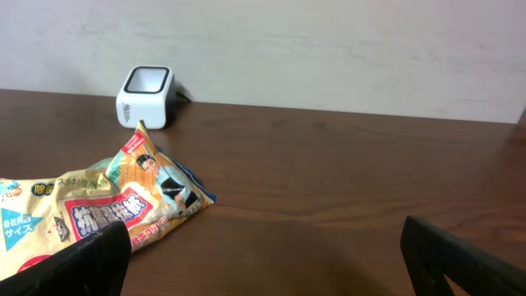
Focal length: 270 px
Question: lateral offset of the snack bag at column 146, row 193 from the gripper fingers? Round it. Reply in plain English.
Answer: Roughly 12 centimetres left for the snack bag at column 146, row 193.

Question: How far should you strafe to line up with the small white box at column 145, row 102? Round it. Tell me briefly.
Answer: My estimate is 20 centimetres left.

Question: How far must the jaws travel forward to reach the level of the small white box at column 145, row 102? Round it. Tell me briefly.
Answer: The small white box at column 145, row 102: 38 centimetres.

Question: How far ahead of the fingertips, along the approach axis, is the snack bag at column 146, row 193? Round it. Tell me briefly.
Answer: Estimated 16 centimetres.

